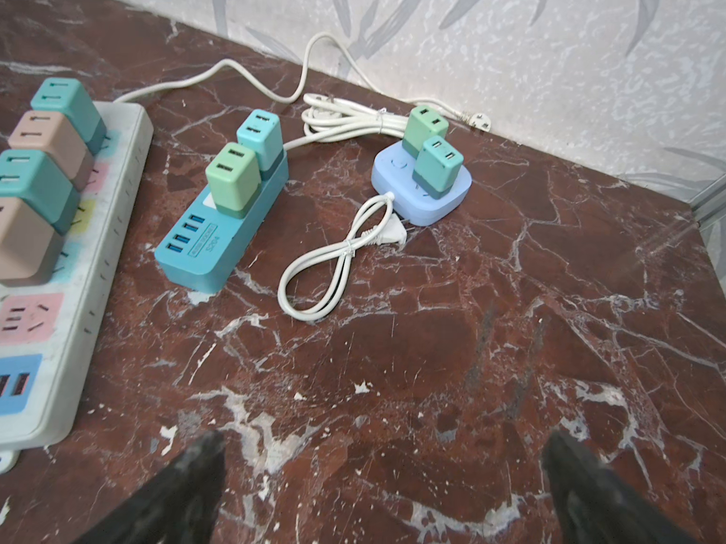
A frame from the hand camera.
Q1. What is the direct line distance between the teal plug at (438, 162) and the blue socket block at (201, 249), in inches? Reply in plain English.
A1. Straight-line distance, the teal plug at (438, 162) to the blue socket block at (201, 249): 8.9 in.

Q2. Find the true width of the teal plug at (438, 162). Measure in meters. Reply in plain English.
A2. The teal plug at (438, 162) measures 0.044 m across.

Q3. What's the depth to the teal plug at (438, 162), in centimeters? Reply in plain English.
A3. The distance between the lens and the teal plug at (438, 162) is 31.6 cm.

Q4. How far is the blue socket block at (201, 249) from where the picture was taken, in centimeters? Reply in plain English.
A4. The blue socket block at (201, 249) appears at a camera distance of 26.8 cm.

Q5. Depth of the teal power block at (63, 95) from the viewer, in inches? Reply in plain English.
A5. Relative to the camera, the teal power block at (63, 95) sits at a depth of 10.6 in.

